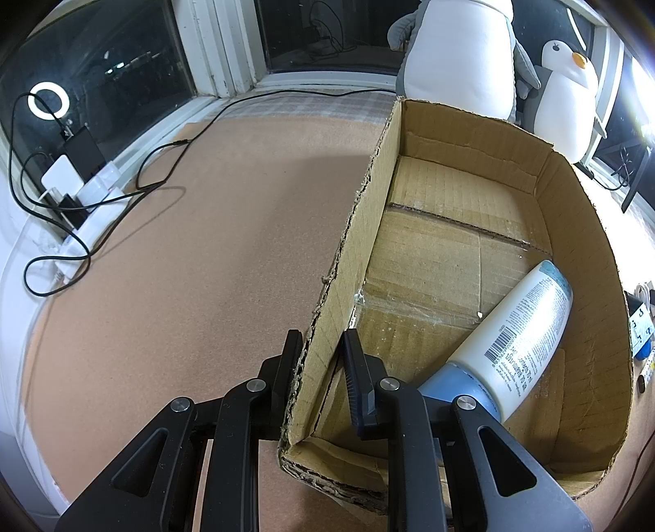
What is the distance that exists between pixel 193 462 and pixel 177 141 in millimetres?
394

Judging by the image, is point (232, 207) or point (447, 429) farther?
point (232, 207)

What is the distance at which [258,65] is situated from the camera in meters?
0.38

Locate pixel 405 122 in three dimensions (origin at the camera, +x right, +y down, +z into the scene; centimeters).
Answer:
(7.6, -13.9, 19.4)

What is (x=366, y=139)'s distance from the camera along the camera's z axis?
0.819 ft

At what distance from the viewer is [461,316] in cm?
13.3

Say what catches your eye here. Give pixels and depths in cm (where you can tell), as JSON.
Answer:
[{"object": "open cardboard box", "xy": [356, 228]}, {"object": "blue cap", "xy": [465, 386], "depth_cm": 8.8}]

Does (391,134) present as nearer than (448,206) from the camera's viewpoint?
Yes

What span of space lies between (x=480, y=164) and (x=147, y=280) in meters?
0.32

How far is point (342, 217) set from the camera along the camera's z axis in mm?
187

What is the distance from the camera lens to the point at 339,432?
0.11 metres

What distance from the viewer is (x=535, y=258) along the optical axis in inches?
5.77

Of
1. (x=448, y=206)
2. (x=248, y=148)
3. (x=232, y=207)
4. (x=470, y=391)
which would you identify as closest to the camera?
(x=470, y=391)

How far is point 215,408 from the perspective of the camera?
0.07 m

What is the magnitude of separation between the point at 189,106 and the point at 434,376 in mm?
545

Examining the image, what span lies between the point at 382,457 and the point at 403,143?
248 millimetres

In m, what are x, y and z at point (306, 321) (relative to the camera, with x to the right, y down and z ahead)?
(-0.010, 0.029, 0.147)

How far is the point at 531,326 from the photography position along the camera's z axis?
93 millimetres
